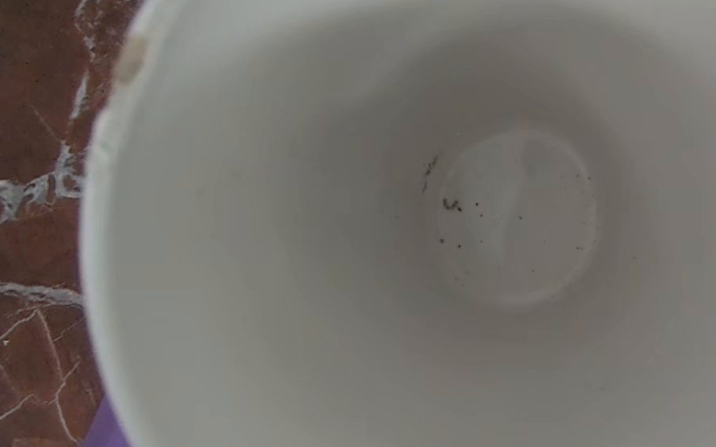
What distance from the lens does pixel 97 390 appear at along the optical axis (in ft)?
0.886

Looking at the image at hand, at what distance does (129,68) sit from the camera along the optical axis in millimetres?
62

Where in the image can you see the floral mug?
(474, 217)

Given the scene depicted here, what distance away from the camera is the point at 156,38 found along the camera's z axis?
61 millimetres

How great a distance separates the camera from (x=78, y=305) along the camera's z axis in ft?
0.895

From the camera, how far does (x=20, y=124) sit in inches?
11.10
